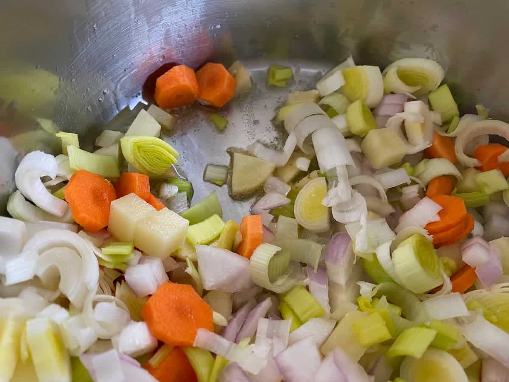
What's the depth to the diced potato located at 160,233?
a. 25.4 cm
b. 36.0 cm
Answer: a
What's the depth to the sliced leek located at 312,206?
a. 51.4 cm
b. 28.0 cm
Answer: b
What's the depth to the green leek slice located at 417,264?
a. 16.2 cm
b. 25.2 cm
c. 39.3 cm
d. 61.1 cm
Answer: b
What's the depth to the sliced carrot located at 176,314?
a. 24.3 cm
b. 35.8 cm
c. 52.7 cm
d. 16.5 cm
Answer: a
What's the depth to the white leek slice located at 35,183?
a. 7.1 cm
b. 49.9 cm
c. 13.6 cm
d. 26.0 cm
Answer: d
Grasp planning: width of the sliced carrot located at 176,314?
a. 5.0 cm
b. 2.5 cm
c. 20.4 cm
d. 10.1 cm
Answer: b
